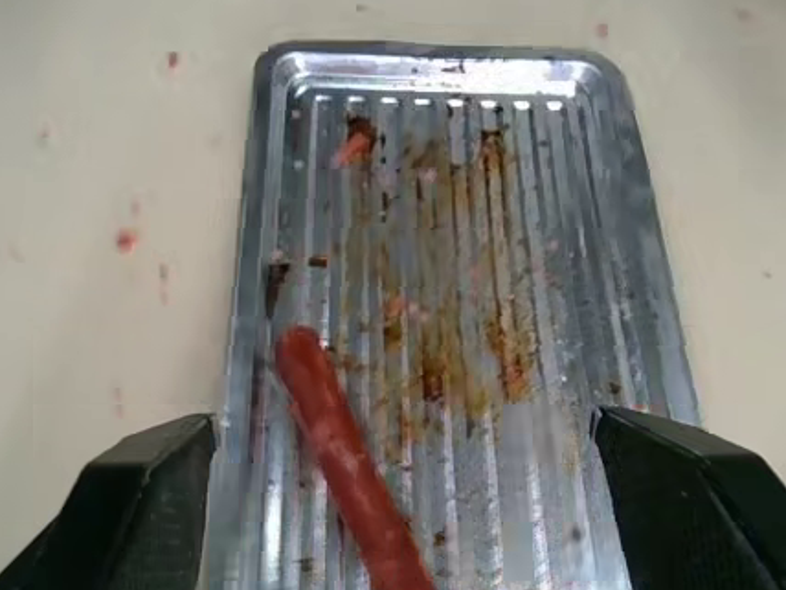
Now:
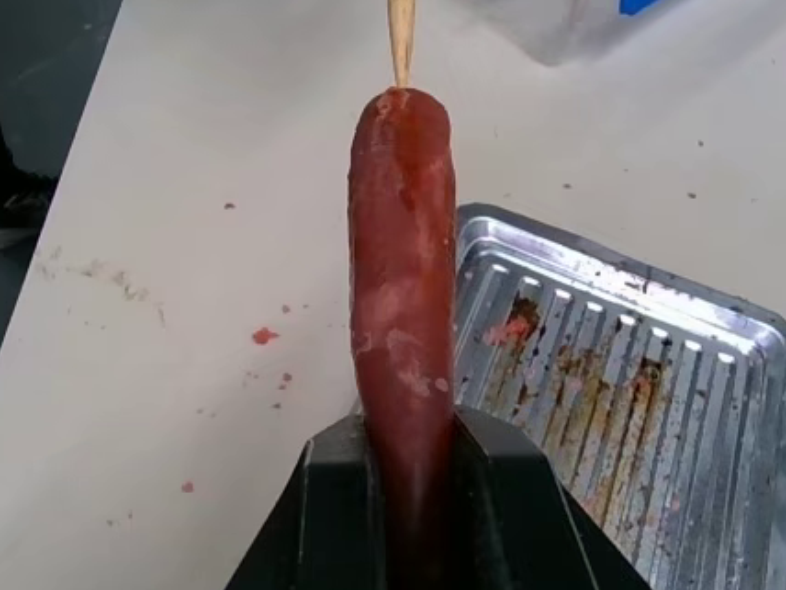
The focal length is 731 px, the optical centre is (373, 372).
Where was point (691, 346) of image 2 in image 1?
[521, 106]
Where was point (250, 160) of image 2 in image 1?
[44, 84]
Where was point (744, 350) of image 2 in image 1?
[568, 93]
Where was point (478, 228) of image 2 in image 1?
[288, 67]
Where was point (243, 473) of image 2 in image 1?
[157, 365]
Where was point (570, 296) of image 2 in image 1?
[396, 100]
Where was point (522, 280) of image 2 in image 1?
[347, 101]
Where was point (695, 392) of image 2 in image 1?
[537, 145]
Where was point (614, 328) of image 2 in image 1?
[446, 114]
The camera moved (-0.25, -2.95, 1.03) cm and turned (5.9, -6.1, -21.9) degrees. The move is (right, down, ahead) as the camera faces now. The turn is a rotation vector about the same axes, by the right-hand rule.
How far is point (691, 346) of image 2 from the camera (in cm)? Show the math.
Same point in image 1: (521, 106)
Lens distortion: small
With the camera's turn undone = (521, 106) rotated by (-5.9, 6.1, 21.9) degrees = (673, 268)
Parallax in y = 268 - 346 = -78 px
Pixels from centre = 268 - 372 = -104 px
Depth = (focal length × move down - pixels from centre × move ahead) / parallax = (731 × (-2.95) - (-104) × 1.03) / (-78) = (-2156.45 - (-107.12)) / (-78) = -2049.33 / (-78) = 26.3 cm
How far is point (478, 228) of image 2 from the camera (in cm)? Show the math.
Same point in image 1: (288, 67)
Lens distortion: small
With the camera's turn undone = (288, 67) rotated by (-5.9, 6.1, 21.9) degrees = (468, 155)
Parallax in y = 155 - 228 = -73 px
Pixels from centre = 155 - 372 = -217 px
Depth = (focal length × move down - pixels from centre × move ahead) / parallax = (731 × (-2.95) - (-217) × 1.03) / (-73) = (-2156.45 - (-223.51)) / (-73) = -1932.94 / (-73) = 26.5 cm
